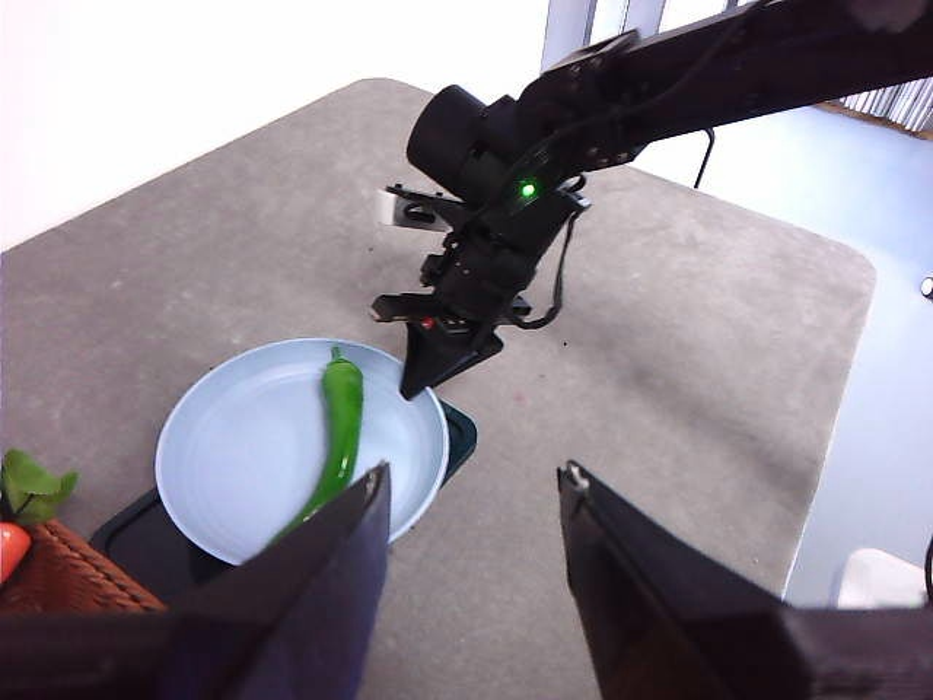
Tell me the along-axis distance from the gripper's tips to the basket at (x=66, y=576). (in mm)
212 mm.
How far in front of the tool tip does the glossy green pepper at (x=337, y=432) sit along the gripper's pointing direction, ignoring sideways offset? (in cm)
34.2 cm.
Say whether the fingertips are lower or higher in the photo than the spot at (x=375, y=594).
Higher.
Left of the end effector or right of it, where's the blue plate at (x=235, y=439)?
Left.
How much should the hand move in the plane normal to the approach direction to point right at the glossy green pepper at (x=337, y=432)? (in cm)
10.8 cm left, 16.7 cm down.
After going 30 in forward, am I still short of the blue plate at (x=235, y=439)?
No.
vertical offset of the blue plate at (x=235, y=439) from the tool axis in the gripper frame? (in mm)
172 mm down.
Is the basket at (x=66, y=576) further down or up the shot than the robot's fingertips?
Down.
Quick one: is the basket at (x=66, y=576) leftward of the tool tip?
Yes.
